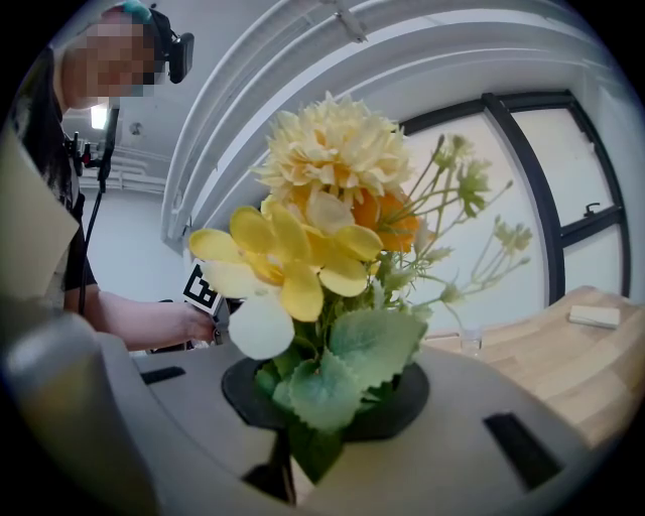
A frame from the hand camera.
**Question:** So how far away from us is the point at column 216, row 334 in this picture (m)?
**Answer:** 0.206 m.

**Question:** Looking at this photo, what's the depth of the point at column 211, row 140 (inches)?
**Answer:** 28.9 in.

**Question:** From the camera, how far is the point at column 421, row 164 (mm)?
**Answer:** 716 mm.

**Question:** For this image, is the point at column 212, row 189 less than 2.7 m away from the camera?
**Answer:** Yes.

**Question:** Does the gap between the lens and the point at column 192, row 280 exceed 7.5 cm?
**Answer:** Yes.

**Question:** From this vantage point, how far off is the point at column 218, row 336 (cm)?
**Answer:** 20.7 cm.

